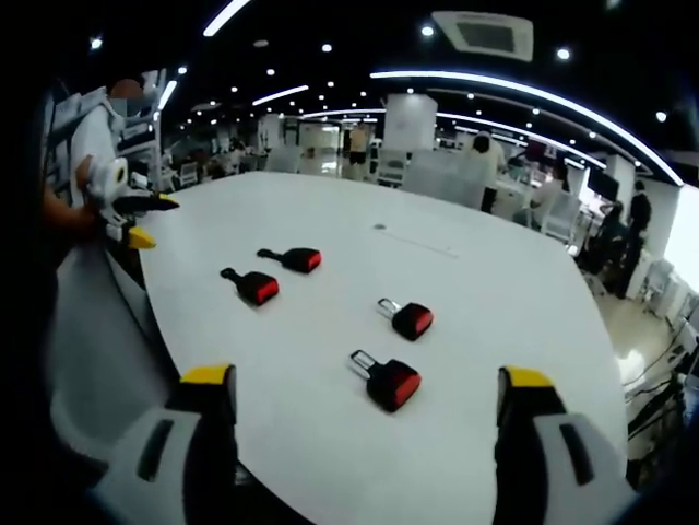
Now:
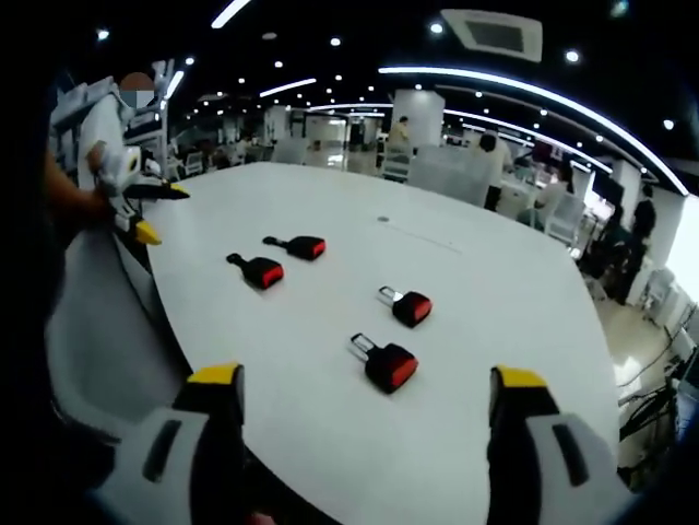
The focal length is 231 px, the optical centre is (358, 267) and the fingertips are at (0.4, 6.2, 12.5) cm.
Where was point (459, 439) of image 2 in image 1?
[465, 451]
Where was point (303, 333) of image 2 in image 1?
[300, 350]
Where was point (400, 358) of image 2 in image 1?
[402, 374]
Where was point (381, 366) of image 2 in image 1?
[383, 384]
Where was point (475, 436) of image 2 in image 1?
[482, 447]
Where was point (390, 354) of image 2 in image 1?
[392, 371]
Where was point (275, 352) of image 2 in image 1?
[272, 371]
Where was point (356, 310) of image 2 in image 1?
[354, 323]
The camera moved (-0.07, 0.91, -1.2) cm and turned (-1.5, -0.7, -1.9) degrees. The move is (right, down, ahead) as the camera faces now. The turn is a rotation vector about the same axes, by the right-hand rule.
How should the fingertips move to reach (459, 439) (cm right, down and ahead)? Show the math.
Match in image 1: (465, 451)
Lens distortion: too large to triangulate
Depth ≈ 17.8 cm
Right of the camera ≈ 10.7 cm
Down from the camera ≈ 18.3 cm
Offset = (right, down, depth) - fingertips = (10.7, 18.3, 17.8) - (0.4, 6.2, 12.5) = (10.3, 12.1, 5.3) cm
Would closing now pinch that exact spot? no
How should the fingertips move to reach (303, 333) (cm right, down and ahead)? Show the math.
Match in image 1: (300, 350)
Lens distortion: small
With the camera's turn undone = (300, 350) rotated by (1.5, 0.7, 1.9) degrees = (301, 341)
Disparity in y = 341 - 333 = 8 px, too small to triangulate
Depth ≈ 29.7 cm
Right of the camera ≈ -7.5 cm
Down from the camera ≈ 8.8 cm
Offset = (right, down, depth) - fingertips = (-7.5, 8.8, 29.7) - (0.4, 6.2, 12.5) = (-7.9, 2.6, 17.2) cm
Would closing now pinch that exact spot? no
